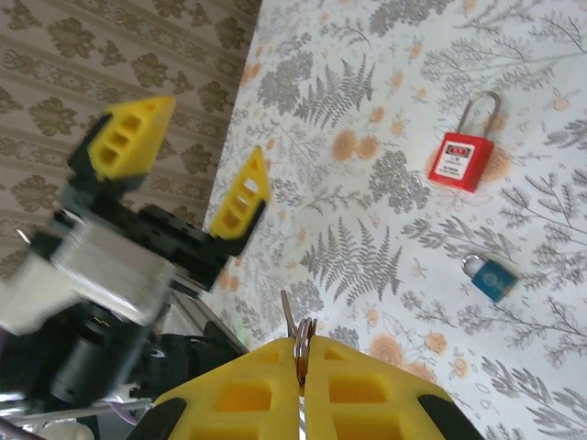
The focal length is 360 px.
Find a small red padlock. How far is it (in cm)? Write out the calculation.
Location: (461, 160)
Opposite edges: (451, 186), (489, 91)
Size in pixels = sqrt((489 - 451)**2 + (186 - 91)**2) = 102 px
Actual size ~ 9.2 cm
Depth = focal length * actual size / size in pixels = 360 * 9.2 / 102 = 32.5 cm
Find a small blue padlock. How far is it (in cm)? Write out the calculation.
Location: (490, 277)
Opposite edges: (465, 255), (508, 291)
Size in pixels = sqrt((508 - 465)**2 + (291 - 255)**2) = 56 px
Actual size ~ 4.6 cm
Depth = focal length * actual size / size in pixels = 360 * 4.6 / 56 = 29.6 cm
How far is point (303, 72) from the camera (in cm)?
55.4
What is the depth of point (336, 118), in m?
0.473
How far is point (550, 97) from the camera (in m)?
0.277
